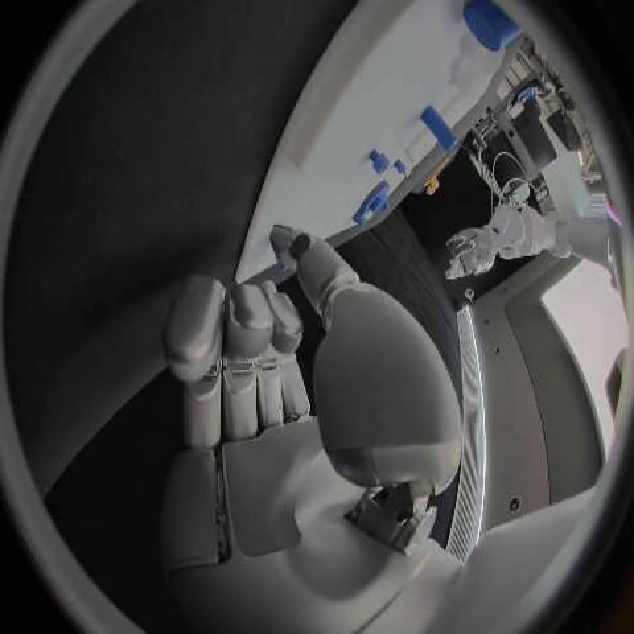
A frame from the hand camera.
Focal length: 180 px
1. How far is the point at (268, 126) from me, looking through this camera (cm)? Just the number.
6.8
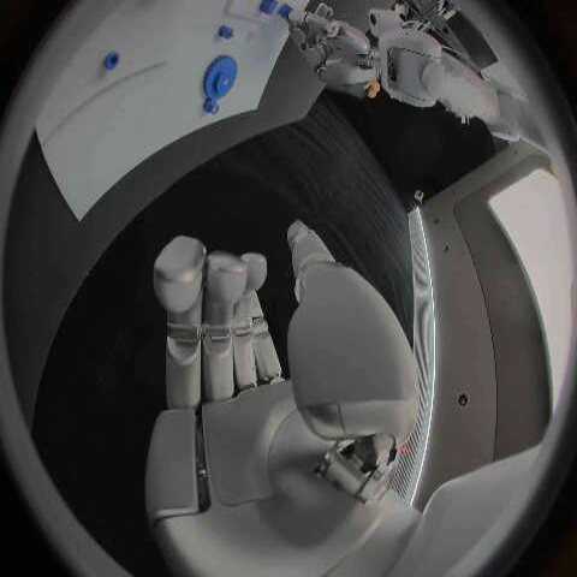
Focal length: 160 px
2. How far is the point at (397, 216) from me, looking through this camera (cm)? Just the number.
173.0
